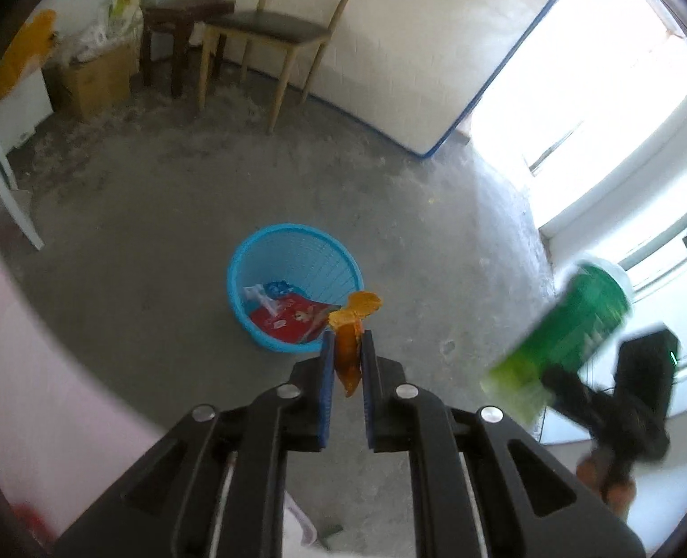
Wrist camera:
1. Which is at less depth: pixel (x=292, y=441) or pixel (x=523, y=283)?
Pixel (x=292, y=441)
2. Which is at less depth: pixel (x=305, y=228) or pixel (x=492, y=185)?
Pixel (x=305, y=228)
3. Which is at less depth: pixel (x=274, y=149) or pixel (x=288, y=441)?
Pixel (x=288, y=441)
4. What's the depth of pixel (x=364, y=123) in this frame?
1.18 m
